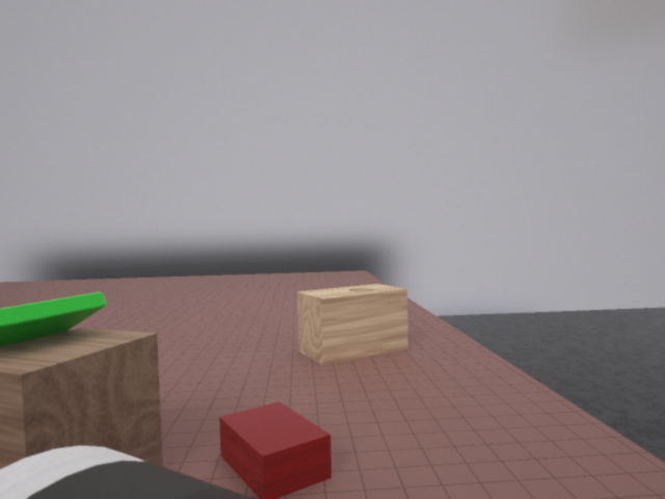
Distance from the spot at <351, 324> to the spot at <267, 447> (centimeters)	18.1 centimetres
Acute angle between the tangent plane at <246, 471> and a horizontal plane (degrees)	90 deg
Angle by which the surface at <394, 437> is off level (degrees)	0 deg
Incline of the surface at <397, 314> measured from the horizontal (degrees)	90 deg
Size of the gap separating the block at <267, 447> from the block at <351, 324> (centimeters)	11.9 centimetres
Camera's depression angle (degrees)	3 deg
